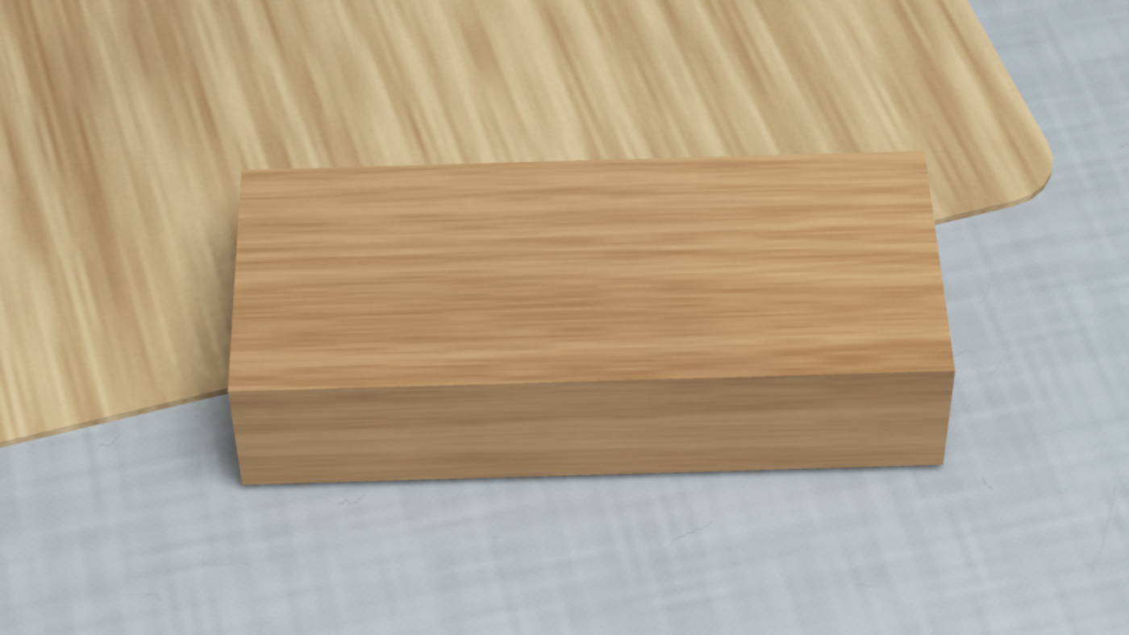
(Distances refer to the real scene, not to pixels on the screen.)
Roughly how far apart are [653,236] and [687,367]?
0.029m

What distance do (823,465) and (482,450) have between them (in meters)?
0.057

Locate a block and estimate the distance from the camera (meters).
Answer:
(589, 318), 0.498 meters

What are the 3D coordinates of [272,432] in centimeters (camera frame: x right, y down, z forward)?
(-4.7, 1.9, 49.7)

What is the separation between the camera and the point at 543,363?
1.613 feet

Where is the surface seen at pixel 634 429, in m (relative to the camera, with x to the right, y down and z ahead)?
(0.011, 0.018, 0.499)

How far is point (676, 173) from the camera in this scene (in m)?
0.518

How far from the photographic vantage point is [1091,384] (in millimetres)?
521

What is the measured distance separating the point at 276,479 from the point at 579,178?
0.236 ft

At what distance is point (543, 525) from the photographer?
503 millimetres

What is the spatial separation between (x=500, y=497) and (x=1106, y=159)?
0.132 metres

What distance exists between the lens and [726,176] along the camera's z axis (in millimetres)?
518

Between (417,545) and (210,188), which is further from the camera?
(210,188)

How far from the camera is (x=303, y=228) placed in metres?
0.512

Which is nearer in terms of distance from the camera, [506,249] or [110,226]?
[506,249]

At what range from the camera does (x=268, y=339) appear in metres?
0.496

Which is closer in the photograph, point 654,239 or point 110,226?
point 654,239

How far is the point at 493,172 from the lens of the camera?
0.519m
